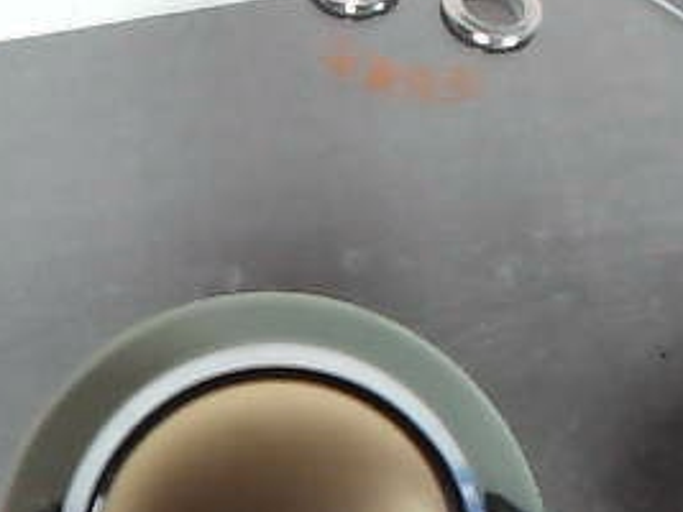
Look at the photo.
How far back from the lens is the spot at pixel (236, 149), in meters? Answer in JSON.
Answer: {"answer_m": 0.681}
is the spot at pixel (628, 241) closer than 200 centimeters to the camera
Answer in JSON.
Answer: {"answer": true}
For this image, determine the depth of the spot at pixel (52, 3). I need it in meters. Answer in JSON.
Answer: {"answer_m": 0.716}
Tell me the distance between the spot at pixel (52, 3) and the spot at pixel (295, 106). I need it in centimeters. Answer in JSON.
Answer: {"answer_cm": 16.6}
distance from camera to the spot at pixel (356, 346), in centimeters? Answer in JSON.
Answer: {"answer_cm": 12.7}
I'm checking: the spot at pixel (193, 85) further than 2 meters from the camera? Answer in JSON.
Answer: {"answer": false}
